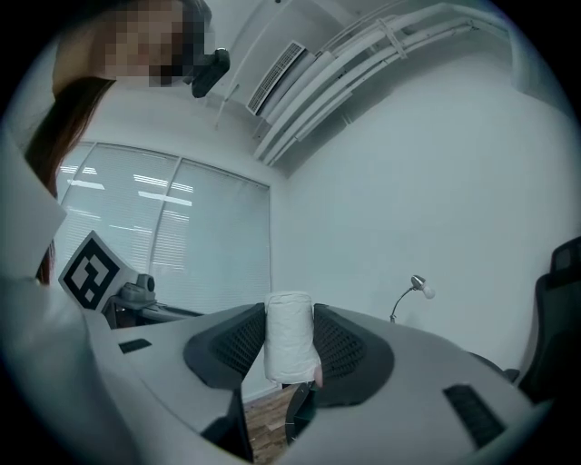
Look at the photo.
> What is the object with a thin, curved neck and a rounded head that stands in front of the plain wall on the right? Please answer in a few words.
A desk lamp.
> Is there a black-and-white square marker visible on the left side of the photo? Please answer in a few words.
Yes, there is.
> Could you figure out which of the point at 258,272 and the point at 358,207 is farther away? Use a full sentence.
As for the point at 258,272 and the point at 358,207, the farther away is the point at 258,272.
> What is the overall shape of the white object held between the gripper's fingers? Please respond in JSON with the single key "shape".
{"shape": "cylindrical"}
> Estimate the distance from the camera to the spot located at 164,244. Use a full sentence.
The z-distance from the camera to the spot located at 164,244 is 849 mm.
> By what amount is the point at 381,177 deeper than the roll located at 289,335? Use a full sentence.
Relative to the roll located at 289,335, the point at 381,177 is further back by 812 mm.
